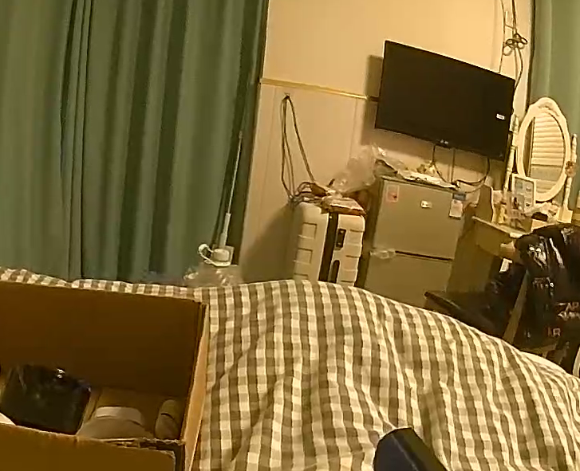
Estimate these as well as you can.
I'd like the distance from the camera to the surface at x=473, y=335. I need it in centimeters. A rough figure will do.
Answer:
54 centimeters
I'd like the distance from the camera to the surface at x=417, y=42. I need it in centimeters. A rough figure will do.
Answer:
226 centimeters
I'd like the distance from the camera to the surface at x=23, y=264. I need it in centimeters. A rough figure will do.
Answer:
179 centimeters
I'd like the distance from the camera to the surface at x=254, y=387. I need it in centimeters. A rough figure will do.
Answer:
45 centimeters
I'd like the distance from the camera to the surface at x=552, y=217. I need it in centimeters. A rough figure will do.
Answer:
225 centimeters
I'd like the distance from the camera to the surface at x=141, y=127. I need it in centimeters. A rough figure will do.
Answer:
225 centimeters
